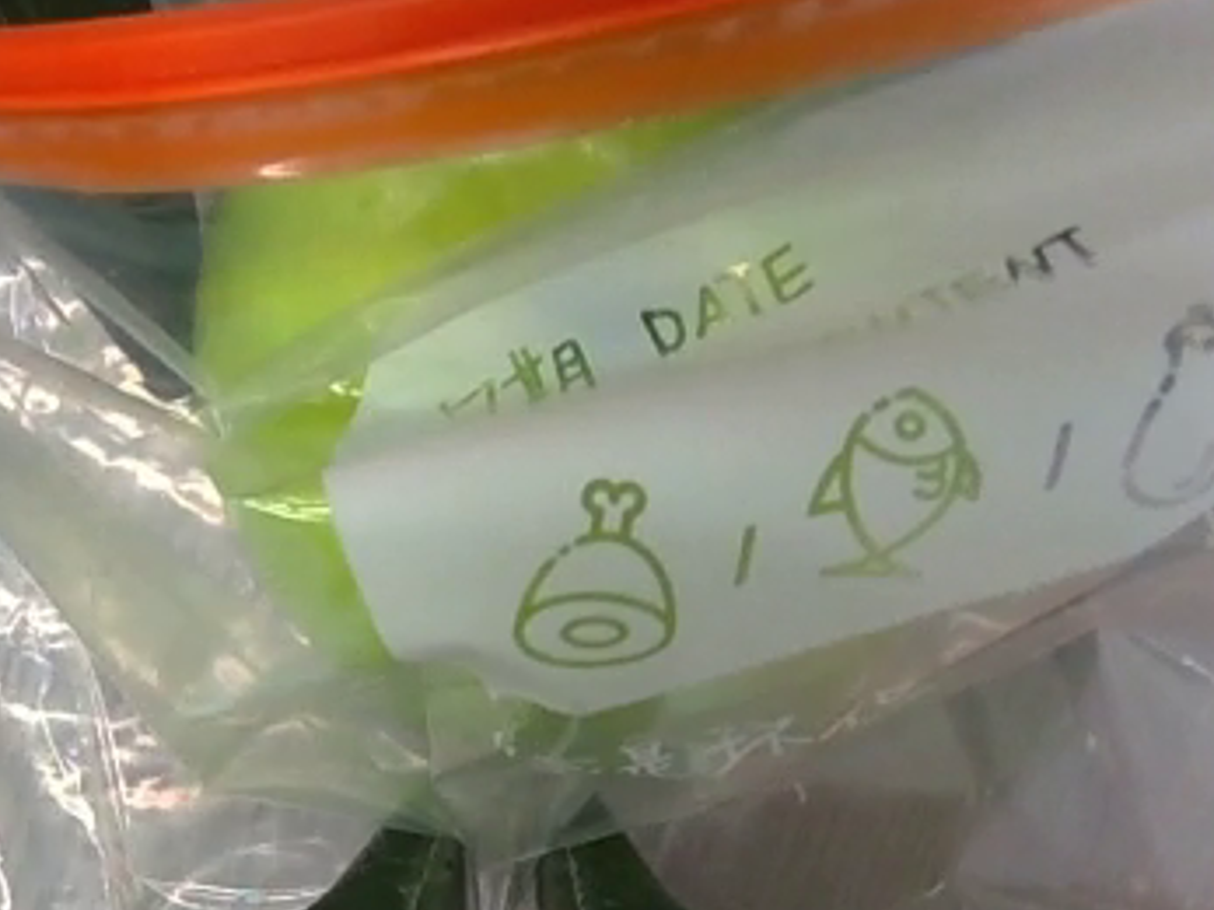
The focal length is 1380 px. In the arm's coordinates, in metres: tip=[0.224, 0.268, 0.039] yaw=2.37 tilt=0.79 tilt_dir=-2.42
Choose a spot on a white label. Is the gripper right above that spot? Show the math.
White label: pixel (1117, 257)
Spot straight below the gripper: (487, 768)
Error right in the image: about 0.031 m
Error up in the image: about 0.047 m
Image right, in the arm's axes = (cos(yaw), sin(yaw)) = (cos(2.37), sin(2.37)) = (-0.717, 0.697)
Image up, in the arm's axes = (-sin(yaw), cos(yaw)) = (-0.697, -0.717)
Move = error right * image right + error up * image up = 0.031 * (-0.717, 0.697) + 0.047 * (-0.697, -0.717) = (-0.055, -0.012) m
New position = tip + move = (0.224, 0.268) + (-0.055, -0.012) = (0.169, 0.256) m
Distance to move = sqrt((-0.055)^2 + (-0.012)^2) = 0.056 m
Lined up (within 0.02 m)? 0.056 >= 0.02, so no
